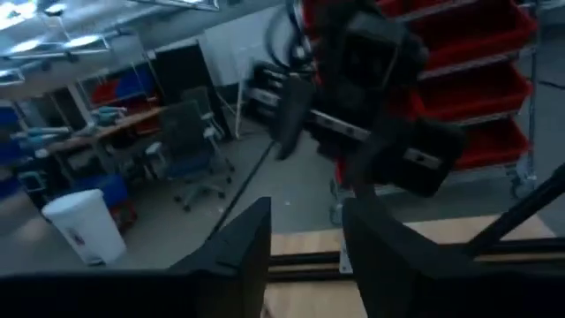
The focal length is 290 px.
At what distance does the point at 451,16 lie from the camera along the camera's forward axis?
1530mm

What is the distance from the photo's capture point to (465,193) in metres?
1.954

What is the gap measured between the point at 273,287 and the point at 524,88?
1.622 metres

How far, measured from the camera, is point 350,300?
0.562 meters

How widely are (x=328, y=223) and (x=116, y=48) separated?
4.855 metres

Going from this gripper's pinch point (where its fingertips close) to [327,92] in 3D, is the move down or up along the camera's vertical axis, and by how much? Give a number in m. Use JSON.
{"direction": "up", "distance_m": 0.074}

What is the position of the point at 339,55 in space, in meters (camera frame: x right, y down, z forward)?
(0.043, -0.083, 0.222)

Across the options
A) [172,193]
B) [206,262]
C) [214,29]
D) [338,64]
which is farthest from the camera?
[214,29]

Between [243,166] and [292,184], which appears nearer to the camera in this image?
[292,184]

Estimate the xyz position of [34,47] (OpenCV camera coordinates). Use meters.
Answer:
(-4.086, -1.870, 4.630)

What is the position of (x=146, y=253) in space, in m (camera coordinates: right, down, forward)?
(-1.146, 0.766, 2.352)

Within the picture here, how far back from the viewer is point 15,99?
4644 millimetres

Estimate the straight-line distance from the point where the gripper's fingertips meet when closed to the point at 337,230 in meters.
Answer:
0.680

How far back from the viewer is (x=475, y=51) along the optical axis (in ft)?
4.712

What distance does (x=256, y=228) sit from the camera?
0.077 m

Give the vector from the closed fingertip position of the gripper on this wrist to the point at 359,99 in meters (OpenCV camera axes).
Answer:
(0.049, -0.068, 0.115)

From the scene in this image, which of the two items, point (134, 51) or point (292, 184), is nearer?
point (292, 184)

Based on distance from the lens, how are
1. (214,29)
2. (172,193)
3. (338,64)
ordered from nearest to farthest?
1. (338,64)
2. (172,193)
3. (214,29)

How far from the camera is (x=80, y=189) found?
8.997 feet

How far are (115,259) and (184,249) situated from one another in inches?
26.66

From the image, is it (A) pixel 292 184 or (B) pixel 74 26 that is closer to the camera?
(A) pixel 292 184

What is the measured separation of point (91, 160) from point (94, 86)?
206.7 centimetres

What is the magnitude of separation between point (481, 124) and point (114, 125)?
11.045 feet

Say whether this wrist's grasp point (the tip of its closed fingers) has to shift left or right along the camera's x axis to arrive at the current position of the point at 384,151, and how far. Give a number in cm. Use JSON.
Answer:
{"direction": "right", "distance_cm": 6.2}

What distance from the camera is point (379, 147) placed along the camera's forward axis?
191 millimetres

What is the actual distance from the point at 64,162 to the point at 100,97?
1.835 meters

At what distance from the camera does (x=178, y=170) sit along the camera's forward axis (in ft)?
9.163
